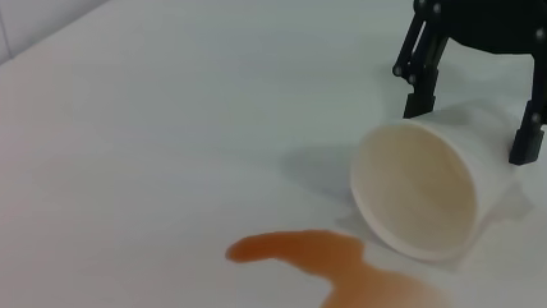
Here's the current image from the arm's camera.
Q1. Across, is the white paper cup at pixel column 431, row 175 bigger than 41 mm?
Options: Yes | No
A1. Yes

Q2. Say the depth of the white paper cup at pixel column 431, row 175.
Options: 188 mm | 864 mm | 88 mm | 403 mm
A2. 403 mm

